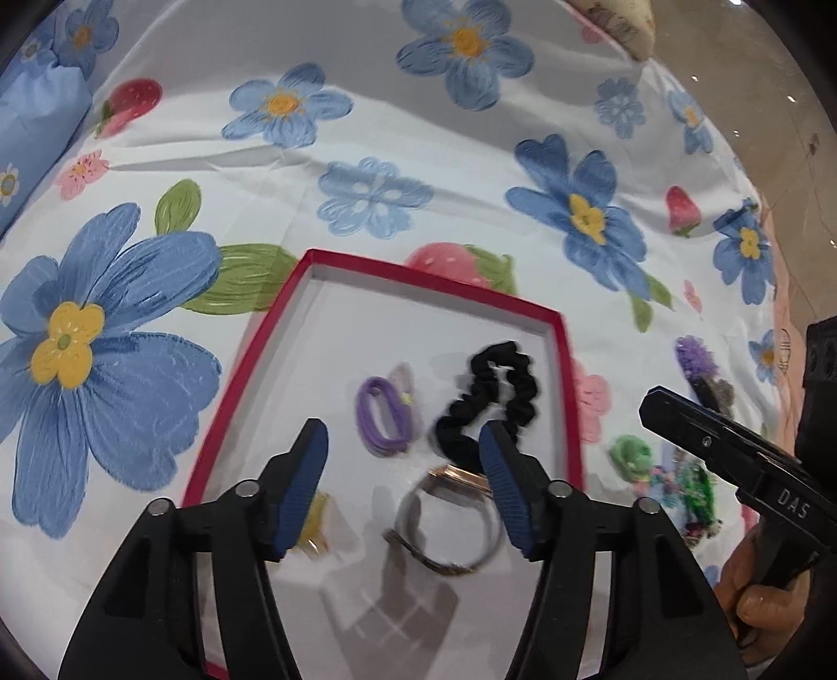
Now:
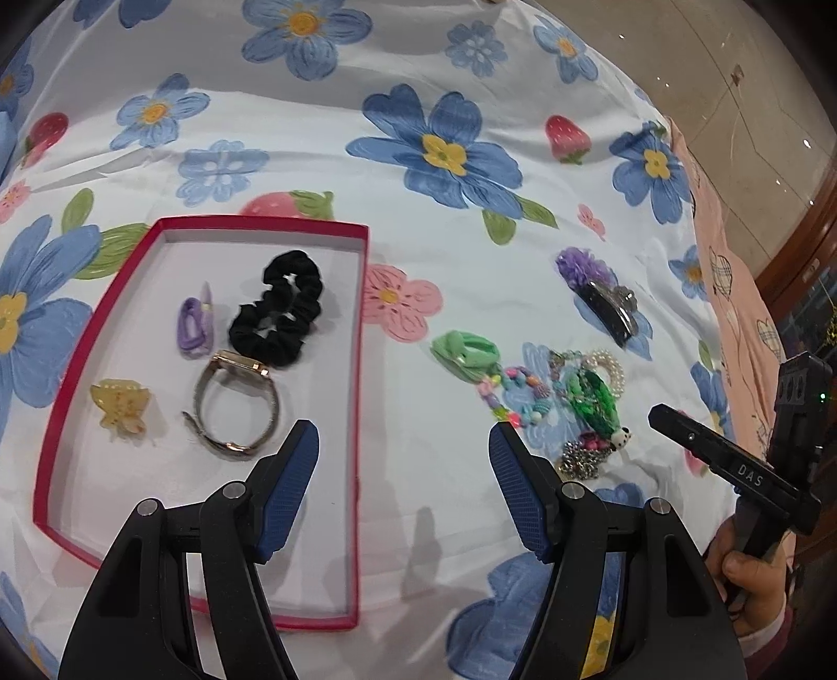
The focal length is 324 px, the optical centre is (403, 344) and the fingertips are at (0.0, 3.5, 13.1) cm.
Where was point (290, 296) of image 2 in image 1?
[500, 393]
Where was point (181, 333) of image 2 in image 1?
[367, 423]
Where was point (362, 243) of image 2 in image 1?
[557, 331]
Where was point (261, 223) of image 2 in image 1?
[449, 286]
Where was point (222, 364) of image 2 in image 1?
[445, 479]
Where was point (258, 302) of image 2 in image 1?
[465, 397]
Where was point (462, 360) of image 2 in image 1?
[632, 465]
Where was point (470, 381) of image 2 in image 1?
[630, 481]
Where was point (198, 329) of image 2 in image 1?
[397, 425]
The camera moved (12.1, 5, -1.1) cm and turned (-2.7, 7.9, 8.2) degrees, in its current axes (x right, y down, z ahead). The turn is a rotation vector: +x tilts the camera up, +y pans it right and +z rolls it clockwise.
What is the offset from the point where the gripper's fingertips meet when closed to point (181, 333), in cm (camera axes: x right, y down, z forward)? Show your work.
Same point in image 1: (367, 423)
Lens distortion: too large to triangulate
Estimated depth ≈ 19.4 cm
Right of the camera ≈ -16.1 cm
Down from the camera ≈ -0.7 cm
From the fingertips = (right, down, depth) − fingertips = (-16.1, -0.7, 19.4) − (0.0, 3.5, 13.1) = (-16.1, -4.2, 6.3) cm
If I closed now, would that point be between the fingertips? no
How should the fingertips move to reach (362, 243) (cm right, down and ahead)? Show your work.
Same point in image 1: (557, 331)
Lens distortion: too large to triangulate
Estimated depth ≈ 27.6 cm
Right of the camera ≈ -3.6 cm
Down from the camera ≈ -8.9 cm
From the fingertips = (right, down, depth) − fingertips = (-3.6, -8.9, 27.6) − (0.0, 3.5, 13.1) = (-3.6, -12.4, 14.5) cm
If I closed now, would that point be between the fingertips? no
